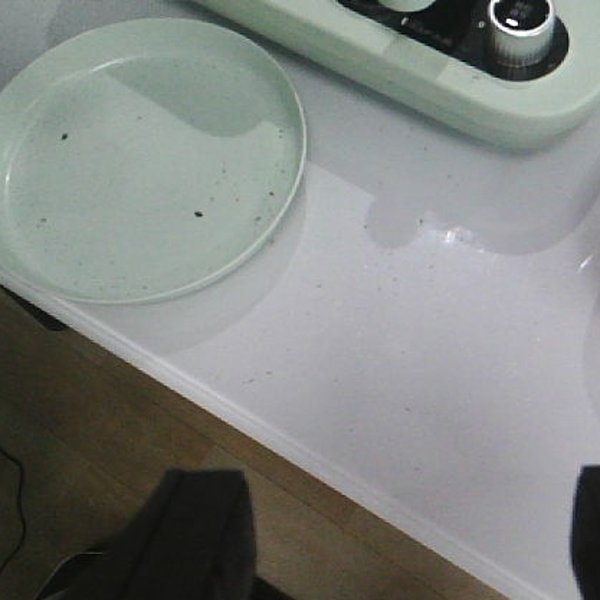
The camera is 33.8 centimeters above the tabletop.
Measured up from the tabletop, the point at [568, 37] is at 6.3 centimeters.
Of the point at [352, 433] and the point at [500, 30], the point at [500, 30] is higher.
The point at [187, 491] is 22.9 centimeters above the tabletop.
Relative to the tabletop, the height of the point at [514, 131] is 4.7 centimeters.
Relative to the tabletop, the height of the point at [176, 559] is 24.2 centimeters.
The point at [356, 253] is 0.0 centimeters above the tabletop.
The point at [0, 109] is 1.7 centimeters above the tabletop.
